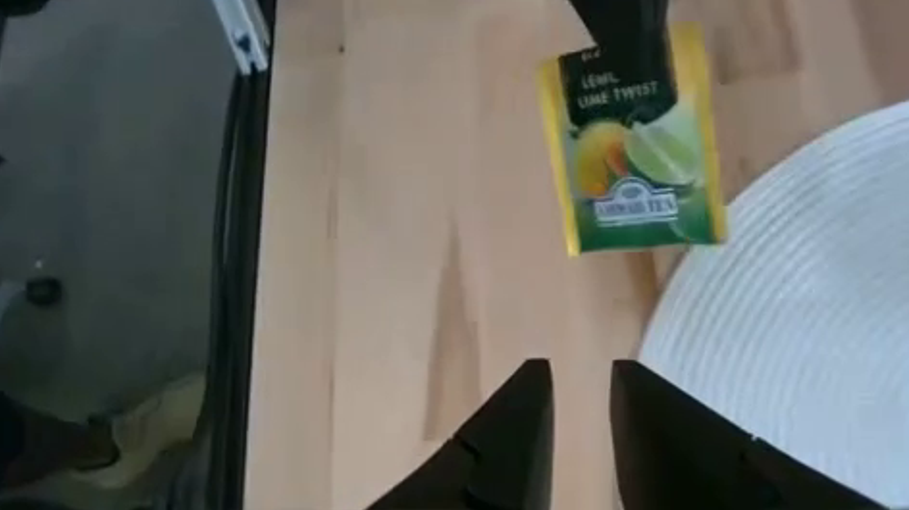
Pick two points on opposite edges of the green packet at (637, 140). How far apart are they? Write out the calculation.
Actual span ≈ 5.8 cm
Edge pixels: (550, 150), (713, 132)
Span in pixels = √((713 - 550)² + (150 - 132)²) = 164 px
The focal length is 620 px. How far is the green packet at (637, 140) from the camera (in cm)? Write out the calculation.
Distance = focal length × actual span / span in pixels = 620 × 5.8 / 164 = 21.9 cm
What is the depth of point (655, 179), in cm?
21.8
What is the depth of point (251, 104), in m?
0.396
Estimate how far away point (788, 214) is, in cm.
30.2
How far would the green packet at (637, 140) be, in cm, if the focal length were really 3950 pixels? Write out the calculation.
Distance = focal length × actual span / span in pixels = 3950 × 5.8 / 164 = 139.7 cm
